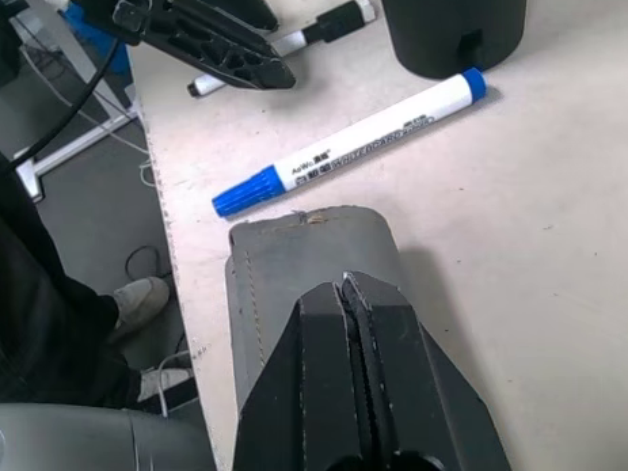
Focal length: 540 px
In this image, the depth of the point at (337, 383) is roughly 0.066m.
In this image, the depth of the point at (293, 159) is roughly 0.229m.
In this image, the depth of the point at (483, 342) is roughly 0.170m.
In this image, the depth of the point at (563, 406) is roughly 0.151m.
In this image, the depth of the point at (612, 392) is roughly 0.150m.
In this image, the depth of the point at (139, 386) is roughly 0.950m.
